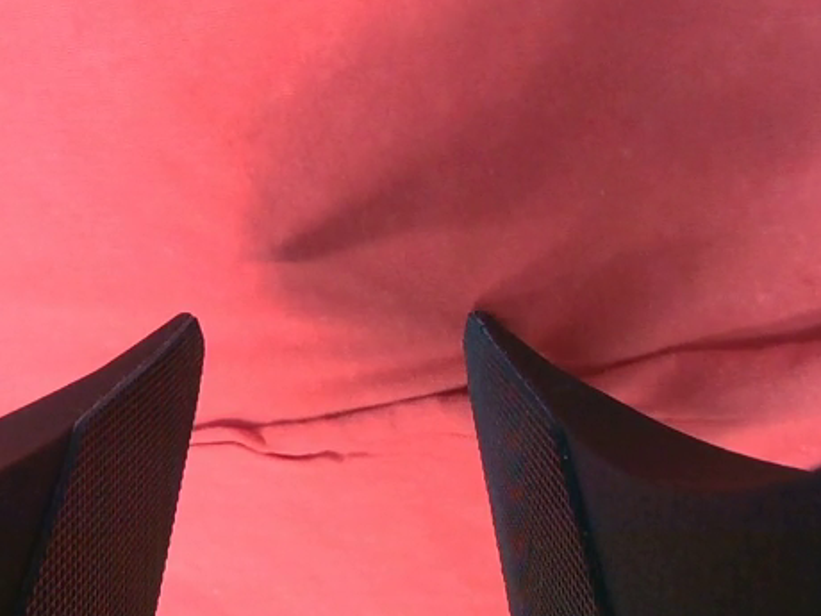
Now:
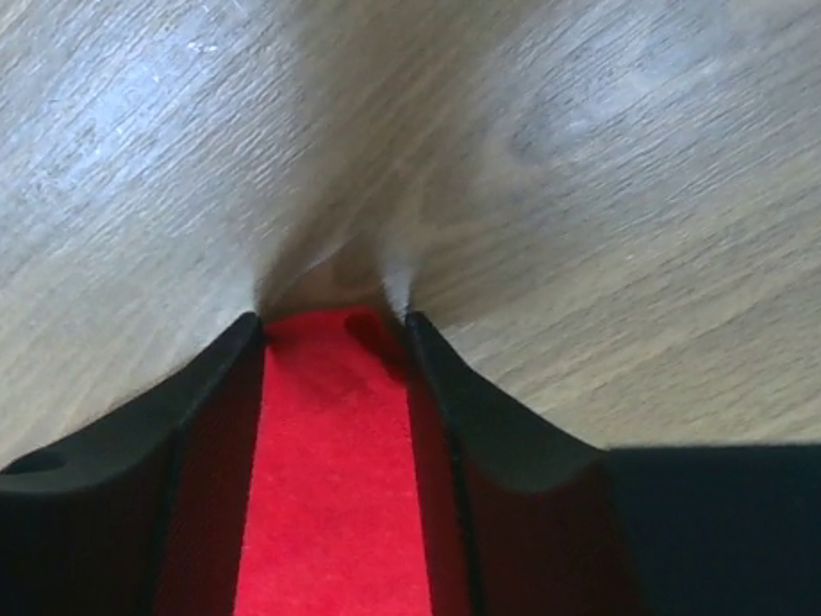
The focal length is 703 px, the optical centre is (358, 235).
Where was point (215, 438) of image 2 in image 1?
on the gripper
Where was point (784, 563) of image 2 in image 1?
on the gripper
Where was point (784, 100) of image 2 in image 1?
out of view
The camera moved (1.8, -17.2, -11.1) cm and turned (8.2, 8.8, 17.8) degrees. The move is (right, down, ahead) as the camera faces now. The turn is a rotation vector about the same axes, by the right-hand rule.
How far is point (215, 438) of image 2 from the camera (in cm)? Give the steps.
In image 1: it moves with the camera, so can't triangulate
Estimated depth ≈ 10.1 cm
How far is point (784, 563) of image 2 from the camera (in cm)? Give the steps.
In image 1: it moves with the camera, so can't triangulate
Estimated depth ≈ 3.0 cm
